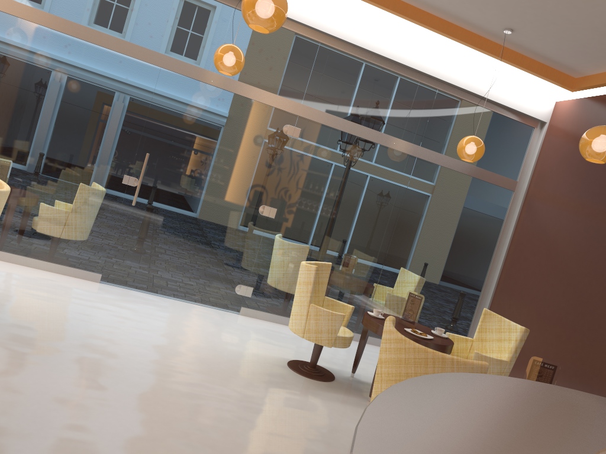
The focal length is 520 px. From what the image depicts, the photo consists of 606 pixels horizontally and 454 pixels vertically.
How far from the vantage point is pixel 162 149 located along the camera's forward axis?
19.3ft

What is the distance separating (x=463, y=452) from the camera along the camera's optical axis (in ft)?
3.81

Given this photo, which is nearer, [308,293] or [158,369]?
[158,369]

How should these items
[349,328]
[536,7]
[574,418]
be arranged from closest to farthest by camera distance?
[574,418], [536,7], [349,328]

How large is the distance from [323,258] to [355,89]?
2112 mm

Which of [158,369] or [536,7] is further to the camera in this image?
[536,7]

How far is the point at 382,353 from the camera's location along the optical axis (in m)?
3.02

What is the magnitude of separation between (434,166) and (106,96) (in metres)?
4.03

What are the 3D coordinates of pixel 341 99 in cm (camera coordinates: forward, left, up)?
(636, -47, 155)

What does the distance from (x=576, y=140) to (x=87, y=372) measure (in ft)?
19.8

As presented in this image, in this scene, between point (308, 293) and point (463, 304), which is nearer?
point (308, 293)

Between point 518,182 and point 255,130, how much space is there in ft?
12.0

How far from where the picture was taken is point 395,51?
6.37 meters

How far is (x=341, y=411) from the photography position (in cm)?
424

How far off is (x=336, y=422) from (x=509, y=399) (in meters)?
2.46

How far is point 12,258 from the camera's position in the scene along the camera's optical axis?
5.62 meters

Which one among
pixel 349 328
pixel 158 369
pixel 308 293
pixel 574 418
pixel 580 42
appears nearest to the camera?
pixel 574 418

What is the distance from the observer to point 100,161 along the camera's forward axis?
18.8ft

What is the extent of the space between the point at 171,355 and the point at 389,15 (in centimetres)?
442

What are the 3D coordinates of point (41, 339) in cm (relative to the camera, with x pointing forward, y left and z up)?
(387, 193, -83)

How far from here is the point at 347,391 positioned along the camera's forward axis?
4755mm

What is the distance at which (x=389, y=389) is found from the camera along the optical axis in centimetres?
146

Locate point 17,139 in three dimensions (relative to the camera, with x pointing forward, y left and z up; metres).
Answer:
(5.50, 2.99, 0.92)
